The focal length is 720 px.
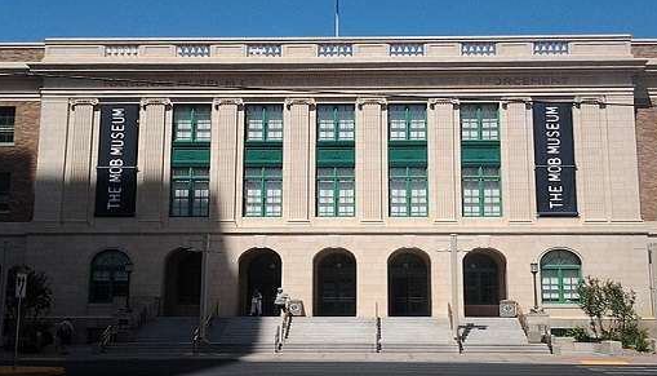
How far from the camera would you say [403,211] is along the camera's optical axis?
40605 millimetres

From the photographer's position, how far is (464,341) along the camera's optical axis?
33.5m

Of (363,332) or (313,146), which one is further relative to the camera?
(313,146)

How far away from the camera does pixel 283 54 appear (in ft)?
139

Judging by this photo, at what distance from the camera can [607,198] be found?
3919 cm

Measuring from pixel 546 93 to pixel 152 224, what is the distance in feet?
76.8

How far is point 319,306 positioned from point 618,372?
21.7m

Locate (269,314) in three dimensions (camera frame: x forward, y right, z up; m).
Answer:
(42.05, -3.45, -7.37)

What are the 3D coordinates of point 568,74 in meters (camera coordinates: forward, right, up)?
(40.60, 13.61, 6.44)

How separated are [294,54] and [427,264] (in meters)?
14.3

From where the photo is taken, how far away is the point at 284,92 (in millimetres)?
41681

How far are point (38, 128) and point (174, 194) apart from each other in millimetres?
9320

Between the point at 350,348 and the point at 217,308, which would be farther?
the point at 217,308

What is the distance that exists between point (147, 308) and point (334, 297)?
10.5 metres

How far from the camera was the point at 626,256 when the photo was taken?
38515 mm

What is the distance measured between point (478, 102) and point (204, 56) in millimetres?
16053

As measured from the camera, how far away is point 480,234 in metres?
39.5

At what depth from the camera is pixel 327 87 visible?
42.0 metres

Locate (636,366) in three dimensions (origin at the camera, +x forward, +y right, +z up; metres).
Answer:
(26.08, 11.43, -6.59)

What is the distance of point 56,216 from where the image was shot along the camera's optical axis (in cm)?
4172

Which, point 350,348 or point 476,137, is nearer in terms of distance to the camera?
point 350,348
